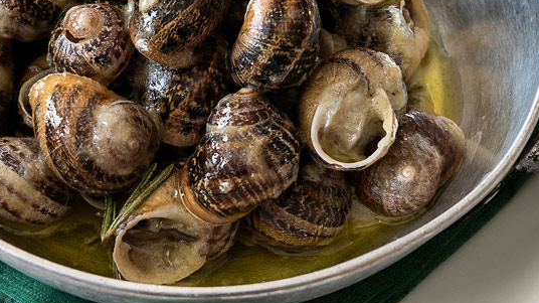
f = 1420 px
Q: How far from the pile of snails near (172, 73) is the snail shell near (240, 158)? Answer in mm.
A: 37 millimeters.
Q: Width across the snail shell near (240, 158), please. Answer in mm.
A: 35 millimeters.
